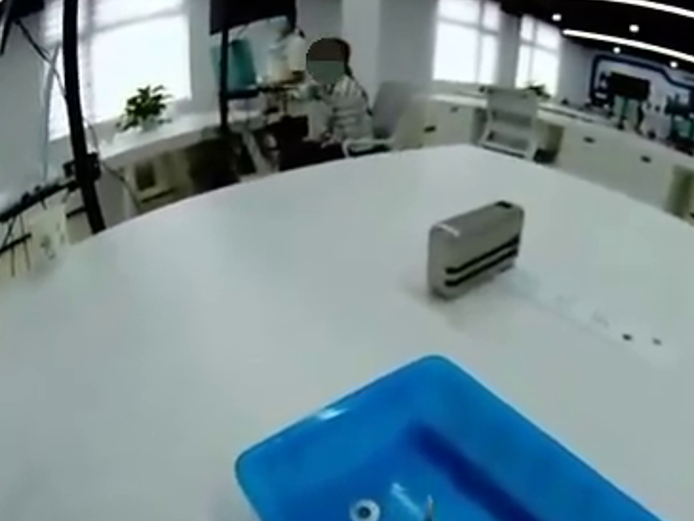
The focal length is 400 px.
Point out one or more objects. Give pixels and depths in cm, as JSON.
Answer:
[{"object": "container", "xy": [539, 499], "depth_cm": 15.0}, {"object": "white square column", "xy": [381, 21], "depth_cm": 360.4}]

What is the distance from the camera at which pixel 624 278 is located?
0.383m

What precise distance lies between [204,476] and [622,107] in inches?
225.77

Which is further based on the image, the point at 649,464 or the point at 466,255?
the point at 466,255

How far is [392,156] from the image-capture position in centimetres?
88.2

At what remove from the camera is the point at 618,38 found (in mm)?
4314

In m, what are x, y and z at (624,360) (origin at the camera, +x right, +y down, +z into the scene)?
(0.222, 0.072, 0.261)

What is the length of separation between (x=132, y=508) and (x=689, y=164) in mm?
2795

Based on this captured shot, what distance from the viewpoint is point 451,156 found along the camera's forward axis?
895 mm

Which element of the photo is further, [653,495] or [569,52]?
[569,52]

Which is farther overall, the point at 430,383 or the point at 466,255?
the point at 466,255

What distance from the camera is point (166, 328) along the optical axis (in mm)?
334

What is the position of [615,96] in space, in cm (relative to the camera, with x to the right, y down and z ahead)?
(329.0, -240.1, 414.2)

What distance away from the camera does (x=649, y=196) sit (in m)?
1.869

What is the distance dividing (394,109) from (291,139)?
2.056ft

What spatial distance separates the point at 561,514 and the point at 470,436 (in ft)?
0.207

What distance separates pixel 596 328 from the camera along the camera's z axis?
301mm

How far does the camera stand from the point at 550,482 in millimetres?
144
